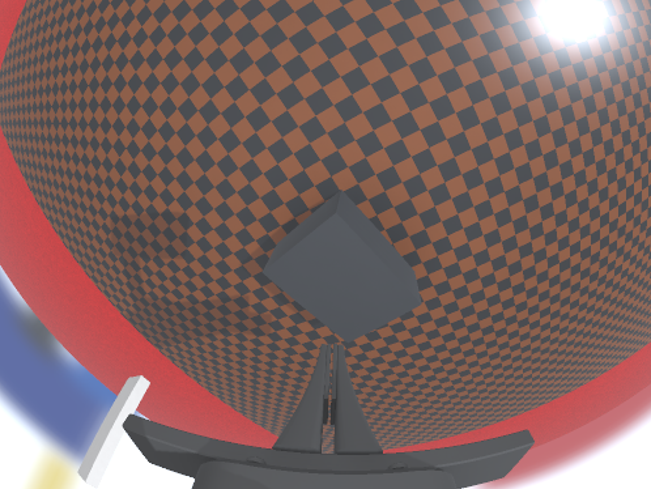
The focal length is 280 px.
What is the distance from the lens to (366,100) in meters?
0.126

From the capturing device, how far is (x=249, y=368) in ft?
0.857

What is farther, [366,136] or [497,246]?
[497,246]

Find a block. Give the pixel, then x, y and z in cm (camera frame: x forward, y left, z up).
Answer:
(344, 271), at (14.3, -1.0, -1.4)

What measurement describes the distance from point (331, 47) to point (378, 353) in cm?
22.2

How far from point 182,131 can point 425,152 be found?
141mm

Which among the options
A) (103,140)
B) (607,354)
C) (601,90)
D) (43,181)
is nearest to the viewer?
(601,90)

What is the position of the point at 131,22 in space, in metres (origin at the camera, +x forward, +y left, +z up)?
(0.107, 0.124, 0.141)

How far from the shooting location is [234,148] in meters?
0.148

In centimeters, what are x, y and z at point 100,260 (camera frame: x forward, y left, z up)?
(21.6, 22.6, -1.6)

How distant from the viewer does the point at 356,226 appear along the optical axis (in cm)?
13.6

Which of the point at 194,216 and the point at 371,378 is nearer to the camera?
the point at 194,216

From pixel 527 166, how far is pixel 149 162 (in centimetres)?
23.8

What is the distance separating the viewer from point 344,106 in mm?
130

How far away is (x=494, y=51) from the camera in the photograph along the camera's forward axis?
10.1cm

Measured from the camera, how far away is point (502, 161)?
0.130 metres

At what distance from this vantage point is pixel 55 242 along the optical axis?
138.1 cm

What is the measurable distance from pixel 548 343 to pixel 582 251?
0.106 m
